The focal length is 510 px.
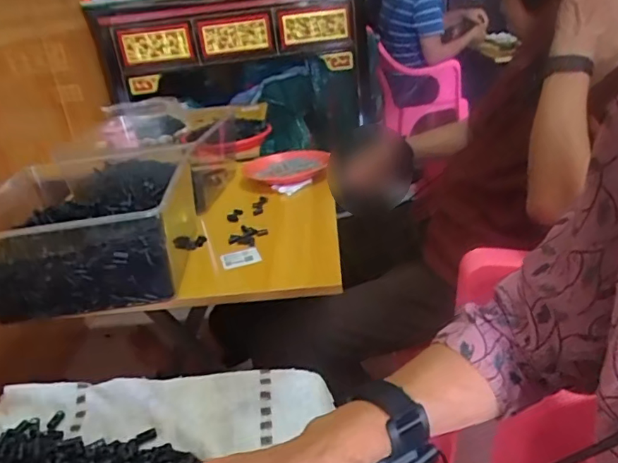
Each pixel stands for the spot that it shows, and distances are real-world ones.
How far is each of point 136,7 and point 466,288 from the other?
1466mm

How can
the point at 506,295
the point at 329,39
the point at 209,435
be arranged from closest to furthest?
the point at 506,295, the point at 209,435, the point at 329,39

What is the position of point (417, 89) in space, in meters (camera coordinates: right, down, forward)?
(0.477, -0.622, 2.245)

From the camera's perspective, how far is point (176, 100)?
1.673 m

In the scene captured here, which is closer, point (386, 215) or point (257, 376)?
point (257, 376)

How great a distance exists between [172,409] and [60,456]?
10.2cm

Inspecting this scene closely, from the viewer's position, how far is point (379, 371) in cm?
87.9

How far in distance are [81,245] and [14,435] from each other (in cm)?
32.7

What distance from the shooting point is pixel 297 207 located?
40.62 inches

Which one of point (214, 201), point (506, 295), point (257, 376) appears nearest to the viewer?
point (506, 295)

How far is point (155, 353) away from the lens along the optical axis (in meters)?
1.209

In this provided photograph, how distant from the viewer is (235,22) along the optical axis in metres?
1.778

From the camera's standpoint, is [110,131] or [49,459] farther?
[110,131]

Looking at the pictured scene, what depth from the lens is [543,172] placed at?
689mm

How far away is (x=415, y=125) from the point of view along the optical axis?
2325 mm

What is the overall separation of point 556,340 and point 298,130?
6.003 feet

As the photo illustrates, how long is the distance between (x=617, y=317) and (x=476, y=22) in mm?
2271

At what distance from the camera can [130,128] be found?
1272mm

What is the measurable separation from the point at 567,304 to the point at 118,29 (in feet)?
5.715

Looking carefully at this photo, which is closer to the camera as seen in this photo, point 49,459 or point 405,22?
point 49,459

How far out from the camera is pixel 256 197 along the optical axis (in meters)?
0.992

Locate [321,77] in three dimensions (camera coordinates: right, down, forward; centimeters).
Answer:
(4.9, -61.6, 205.0)

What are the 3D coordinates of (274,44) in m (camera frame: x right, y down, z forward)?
(-0.128, -0.699, 1.915)
